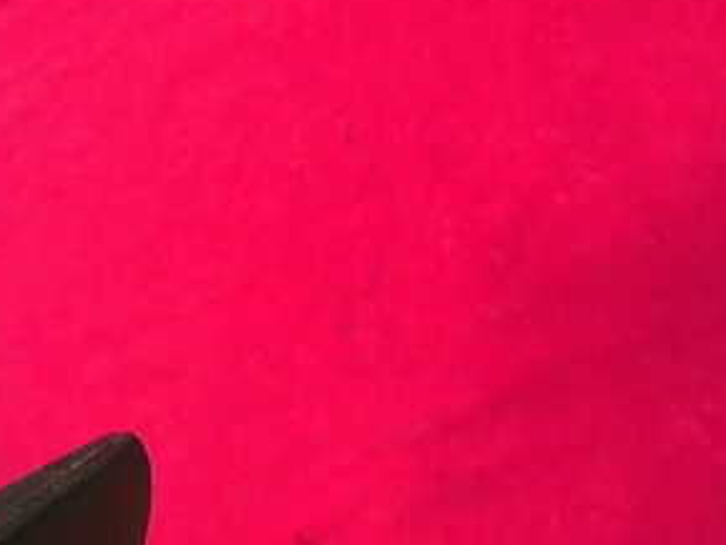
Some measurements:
> In this photo, does point <134, 310> lie less than 30 inches from the point the shot was taken from? Answer in JSON.
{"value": true}
> Where along the depth axis is point <508, 94>, counting from the camera in inches? A rough figure will do. Answer in JSON.
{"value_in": 13}
> What's the depth of point <204, 468> in this frame in inches? A rough figure will do. Answer in JSON.
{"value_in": 14}
> What depth does the camera see point <272, 104> at in inches? A rough figure will do. Answer in JSON.
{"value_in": 15}
> Camera-to-point <131, 234> range in inches? A rough figure will do. Answer in JSON.
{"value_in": 15}
> Tell me the distance from the camera to point <526, 342>. Measure in inches. A rough figure will do. Answer in JSON.
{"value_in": 12}
